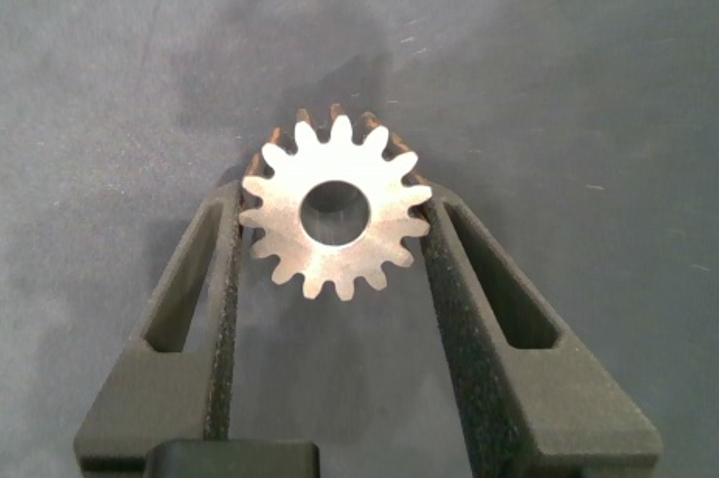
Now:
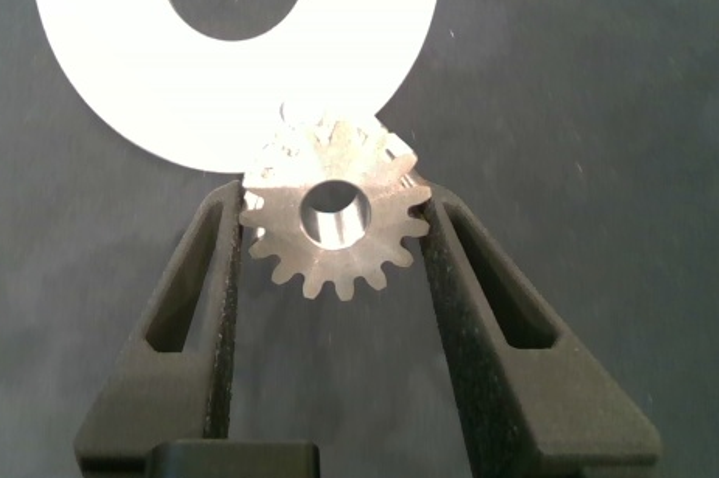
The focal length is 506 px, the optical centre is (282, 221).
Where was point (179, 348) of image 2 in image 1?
on the gripper
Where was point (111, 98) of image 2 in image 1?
out of view
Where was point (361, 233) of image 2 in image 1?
moved
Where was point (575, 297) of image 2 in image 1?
[621, 132]
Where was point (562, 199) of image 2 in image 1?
out of view
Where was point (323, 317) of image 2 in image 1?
hidden
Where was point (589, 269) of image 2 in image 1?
[642, 92]
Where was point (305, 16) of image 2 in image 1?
out of view
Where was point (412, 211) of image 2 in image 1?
on the gripper
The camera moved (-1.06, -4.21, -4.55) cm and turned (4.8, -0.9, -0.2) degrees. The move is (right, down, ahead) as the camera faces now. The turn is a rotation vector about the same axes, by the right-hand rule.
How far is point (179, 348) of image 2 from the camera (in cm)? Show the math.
Same point in image 1: it moves with the camera, so can't triangulate
Estimated depth: about 8.5 cm
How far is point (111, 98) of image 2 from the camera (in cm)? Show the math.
Same point in image 1: out of view, so can't triangulate
Estimated depth: about 18.0 cm
